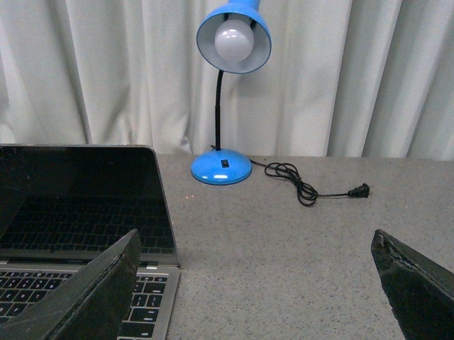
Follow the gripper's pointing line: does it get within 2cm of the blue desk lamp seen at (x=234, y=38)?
No
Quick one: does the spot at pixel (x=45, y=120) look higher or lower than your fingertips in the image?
Higher
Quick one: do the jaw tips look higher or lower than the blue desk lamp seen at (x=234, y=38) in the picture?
Lower
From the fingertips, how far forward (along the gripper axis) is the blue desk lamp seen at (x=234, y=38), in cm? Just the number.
38
